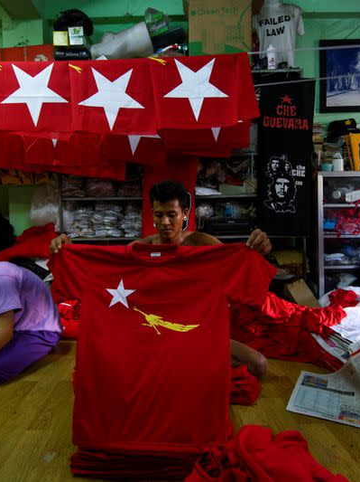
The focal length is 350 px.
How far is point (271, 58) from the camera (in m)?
3.127
